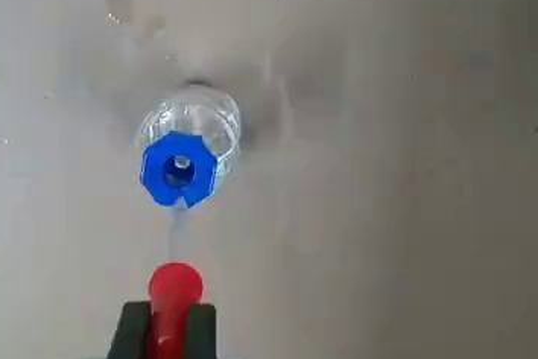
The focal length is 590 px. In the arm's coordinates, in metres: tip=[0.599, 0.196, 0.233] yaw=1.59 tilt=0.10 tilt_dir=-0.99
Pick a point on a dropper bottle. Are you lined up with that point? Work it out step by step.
Dropper bottle: at (189, 146)
Where the gripper would land: (209, 198)
Error right in the image ≈ -0.009 m
Error up in the image ≈ 0.024 m
Image right, in the arm's axes = (cos(yaw), sin(yaw)) = (cos(1.59), sin(1.59)) = (-0.019, 1.000)
Image up, in the arm's axes = (-sin(yaw), cos(yaw)) = (-1.000, -0.019)
Move = error right · image right + error up · image up = -0.009 · (-0.019, 1.000) + 0.024 · (-1.000, -0.019) = (-0.024, -0.009) m
New position = tip + move = (0.599, 0.196) + (-0.024, -0.009) = (0.575, 0.187) m
Length of the move = √((-0.024)² + (-0.009)²) = 0.026 m
Lined up (within 0.02 m)? 0.026 ≥ 0.02, so no
